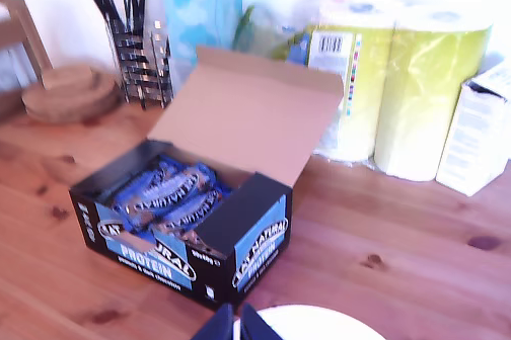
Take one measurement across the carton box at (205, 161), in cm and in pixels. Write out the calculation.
Actual span ≈ 32.8 cm
Opposite edges: (149, 278), (256, 57)
Span in the image = √((256 − 149)² + (278 − 57)²) = 246 px
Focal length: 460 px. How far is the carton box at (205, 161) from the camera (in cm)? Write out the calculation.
Distance = focal length × actual span / span in the image = 460 × 32.8 / 246 = 61.3 cm
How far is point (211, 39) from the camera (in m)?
0.750
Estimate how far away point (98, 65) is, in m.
1.059
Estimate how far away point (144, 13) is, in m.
0.873
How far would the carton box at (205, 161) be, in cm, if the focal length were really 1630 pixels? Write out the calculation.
Distance = focal length × actual span / span in the image = 1630 × 32.8 / 246 = 217.3 cm
